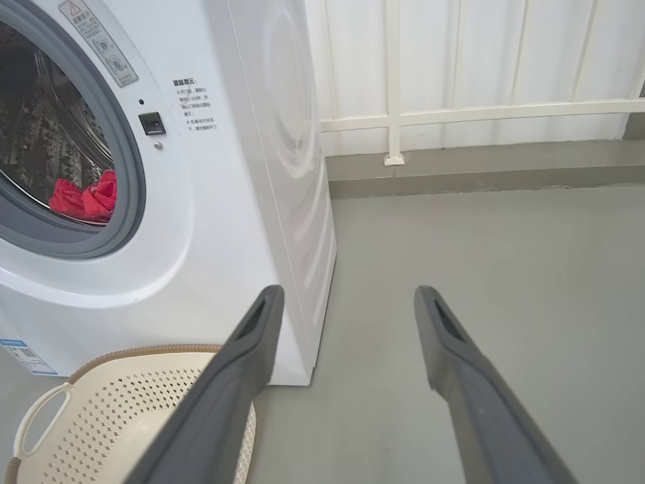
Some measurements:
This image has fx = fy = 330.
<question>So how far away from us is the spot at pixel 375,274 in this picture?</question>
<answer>80.8 cm.</answer>
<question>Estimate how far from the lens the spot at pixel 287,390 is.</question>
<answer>58.8 cm.</answer>
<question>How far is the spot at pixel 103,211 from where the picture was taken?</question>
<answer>51.2 cm.</answer>
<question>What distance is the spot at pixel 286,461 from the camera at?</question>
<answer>49.0 cm.</answer>
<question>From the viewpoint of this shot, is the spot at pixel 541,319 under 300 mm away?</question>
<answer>No.</answer>
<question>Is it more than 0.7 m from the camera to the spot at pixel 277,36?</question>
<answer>No.</answer>
